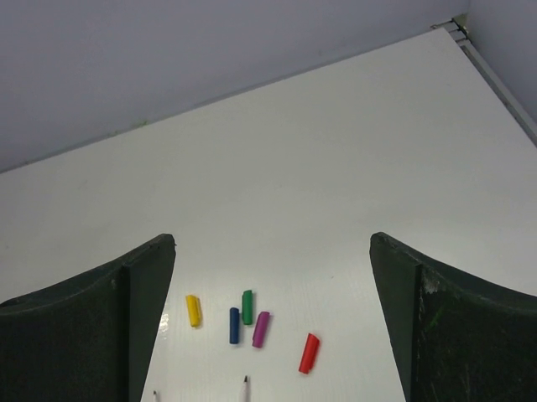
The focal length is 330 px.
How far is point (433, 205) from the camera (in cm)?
41.7
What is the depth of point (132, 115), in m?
0.706
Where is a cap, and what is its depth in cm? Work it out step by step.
Pixel: (262, 329)
Edges: (256, 347), (265, 312)
Apparent size = √((265 − 256)² + (347 − 312)²) = 36 px
Physical size ≈ 4.1 cm
Distance = focal length × physical size / apparent size = 330 × 4.1 / 36 = 37.6 cm
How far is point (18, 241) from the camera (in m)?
0.606
